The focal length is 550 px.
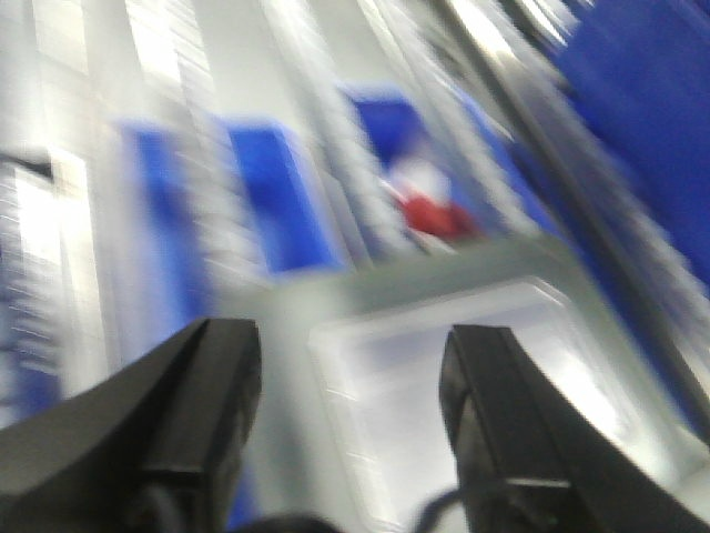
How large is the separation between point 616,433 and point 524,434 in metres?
0.386

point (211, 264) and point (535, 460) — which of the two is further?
point (211, 264)

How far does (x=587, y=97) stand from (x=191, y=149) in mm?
496

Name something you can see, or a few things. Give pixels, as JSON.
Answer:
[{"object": "silver tray", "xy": [411, 383]}]

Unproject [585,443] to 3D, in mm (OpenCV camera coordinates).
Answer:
(35, 29, 79)

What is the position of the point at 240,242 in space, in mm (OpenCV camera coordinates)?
(-84, 1, 453)

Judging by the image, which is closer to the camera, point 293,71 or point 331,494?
point 331,494

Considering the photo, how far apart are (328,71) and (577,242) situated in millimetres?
346

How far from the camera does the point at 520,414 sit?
8.5 cm

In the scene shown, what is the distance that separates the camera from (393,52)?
0.728m

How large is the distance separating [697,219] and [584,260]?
115 millimetres

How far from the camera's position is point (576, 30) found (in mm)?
715

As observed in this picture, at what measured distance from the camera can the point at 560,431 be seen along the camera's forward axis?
0.266ft

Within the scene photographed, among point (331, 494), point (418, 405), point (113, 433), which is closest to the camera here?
point (113, 433)

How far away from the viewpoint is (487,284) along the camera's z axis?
1.449 ft

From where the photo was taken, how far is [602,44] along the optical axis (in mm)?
656

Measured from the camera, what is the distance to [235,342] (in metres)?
0.105

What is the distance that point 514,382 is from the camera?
0.093 meters
